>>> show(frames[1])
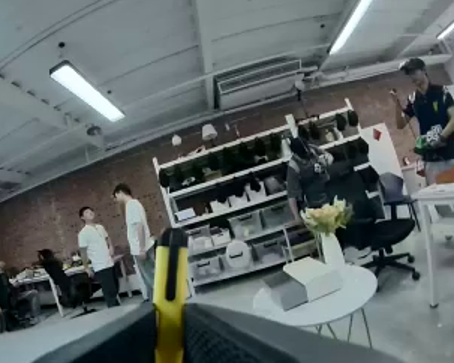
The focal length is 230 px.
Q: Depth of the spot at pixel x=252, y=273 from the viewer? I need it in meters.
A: 3.14 m
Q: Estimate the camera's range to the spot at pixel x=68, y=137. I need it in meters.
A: 3.01 m
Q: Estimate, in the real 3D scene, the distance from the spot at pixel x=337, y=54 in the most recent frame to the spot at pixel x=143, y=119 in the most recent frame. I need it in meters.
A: 3.39 m
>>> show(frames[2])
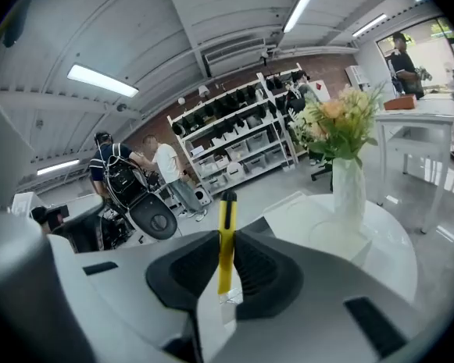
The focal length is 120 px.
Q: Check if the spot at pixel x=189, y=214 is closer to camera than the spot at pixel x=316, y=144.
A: no
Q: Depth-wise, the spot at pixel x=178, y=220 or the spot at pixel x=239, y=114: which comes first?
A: the spot at pixel x=239, y=114
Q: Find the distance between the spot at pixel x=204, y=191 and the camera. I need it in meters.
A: 2.42 m
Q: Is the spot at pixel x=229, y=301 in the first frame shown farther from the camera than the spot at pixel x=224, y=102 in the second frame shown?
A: yes
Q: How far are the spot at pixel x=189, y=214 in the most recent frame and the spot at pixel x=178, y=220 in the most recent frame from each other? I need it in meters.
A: 0.28 m
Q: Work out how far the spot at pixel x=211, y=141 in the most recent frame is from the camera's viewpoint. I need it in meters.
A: 2.32 m
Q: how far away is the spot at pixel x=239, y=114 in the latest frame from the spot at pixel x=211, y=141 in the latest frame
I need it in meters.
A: 0.78 m
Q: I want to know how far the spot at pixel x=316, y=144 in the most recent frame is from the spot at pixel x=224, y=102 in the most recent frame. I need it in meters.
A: 2.25 m
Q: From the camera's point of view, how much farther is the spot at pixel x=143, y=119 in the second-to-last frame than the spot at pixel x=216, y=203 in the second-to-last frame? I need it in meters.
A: 0.50 m
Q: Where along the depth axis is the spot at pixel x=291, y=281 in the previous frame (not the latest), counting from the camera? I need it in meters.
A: 0.86 m
